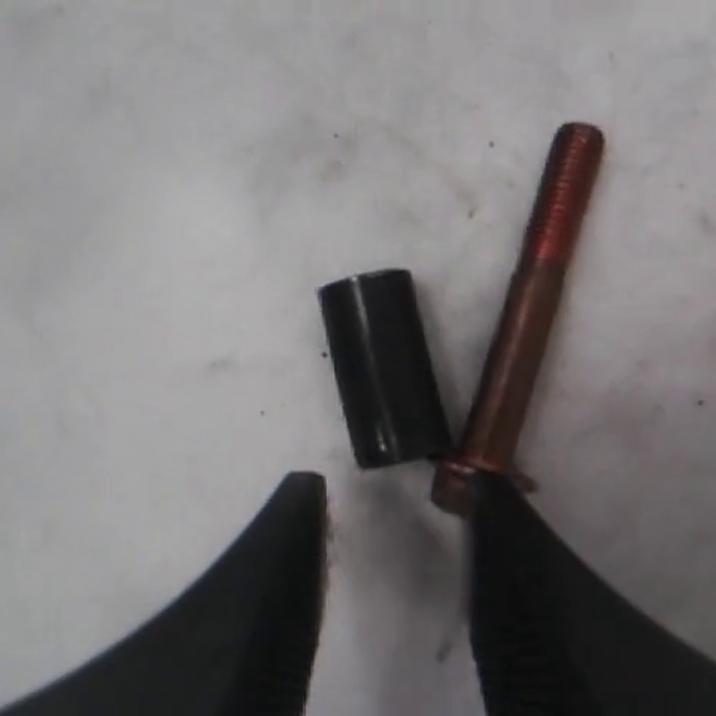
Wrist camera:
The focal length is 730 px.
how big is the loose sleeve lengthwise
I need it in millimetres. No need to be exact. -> 33 mm
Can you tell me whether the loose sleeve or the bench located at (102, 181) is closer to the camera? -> the loose sleeve
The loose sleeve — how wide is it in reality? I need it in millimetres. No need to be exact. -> 17 mm
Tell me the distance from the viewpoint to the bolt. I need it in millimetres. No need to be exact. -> 128 mm
